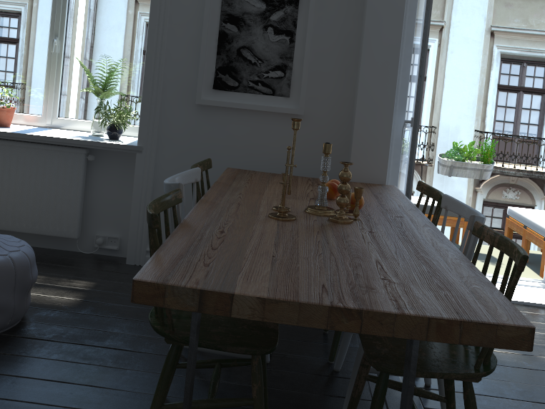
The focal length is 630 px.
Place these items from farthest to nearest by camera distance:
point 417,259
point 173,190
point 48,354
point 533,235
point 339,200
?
1. point 533,235
2. point 48,354
3. point 339,200
4. point 173,190
5. point 417,259

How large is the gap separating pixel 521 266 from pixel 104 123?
9.93 ft

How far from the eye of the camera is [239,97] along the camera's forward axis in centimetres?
395

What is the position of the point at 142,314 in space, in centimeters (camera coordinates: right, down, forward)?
(-67, 56, 337)

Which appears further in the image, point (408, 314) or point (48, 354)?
point (48, 354)

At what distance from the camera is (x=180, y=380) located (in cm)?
273

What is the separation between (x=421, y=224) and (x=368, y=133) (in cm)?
113

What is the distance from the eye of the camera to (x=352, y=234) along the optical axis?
2446mm

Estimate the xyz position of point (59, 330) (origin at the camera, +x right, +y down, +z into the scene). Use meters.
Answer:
(-1.00, 0.58, 3.06)

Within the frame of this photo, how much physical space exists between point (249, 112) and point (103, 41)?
1.29 meters

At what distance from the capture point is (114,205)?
4.23m

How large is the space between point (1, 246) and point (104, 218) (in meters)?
1.27

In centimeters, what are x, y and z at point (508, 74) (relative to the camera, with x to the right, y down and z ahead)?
(455, -250, 1203)

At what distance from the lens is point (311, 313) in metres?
1.65

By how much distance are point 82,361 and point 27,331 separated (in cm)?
40

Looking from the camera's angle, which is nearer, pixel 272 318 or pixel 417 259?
pixel 272 318

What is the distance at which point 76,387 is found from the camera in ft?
8.44

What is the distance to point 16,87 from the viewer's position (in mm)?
4481

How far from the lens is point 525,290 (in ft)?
14.7

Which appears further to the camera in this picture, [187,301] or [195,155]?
[195,155]

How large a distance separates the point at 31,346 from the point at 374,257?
1.63 meters

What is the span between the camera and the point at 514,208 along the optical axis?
5.66m

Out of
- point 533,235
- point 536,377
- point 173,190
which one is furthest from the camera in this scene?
point 533,235
